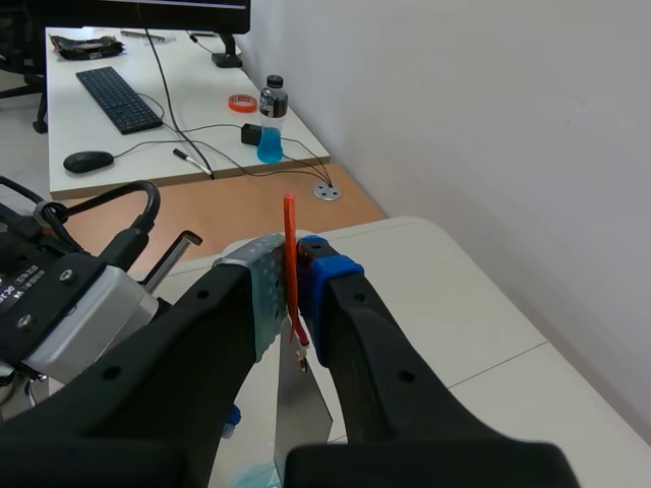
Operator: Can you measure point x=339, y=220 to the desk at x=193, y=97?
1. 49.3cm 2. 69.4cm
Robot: 2. 69.4cm
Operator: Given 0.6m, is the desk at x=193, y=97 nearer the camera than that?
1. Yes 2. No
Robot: 2. No
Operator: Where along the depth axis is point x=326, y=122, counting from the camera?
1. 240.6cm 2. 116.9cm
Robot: 2. 116.9cm
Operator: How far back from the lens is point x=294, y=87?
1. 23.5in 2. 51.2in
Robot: 2. 51.2in
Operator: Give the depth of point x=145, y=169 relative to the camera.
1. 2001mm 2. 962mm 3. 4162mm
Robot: 2. 962mm
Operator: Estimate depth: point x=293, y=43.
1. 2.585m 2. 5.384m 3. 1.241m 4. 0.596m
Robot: 3. 1.241m
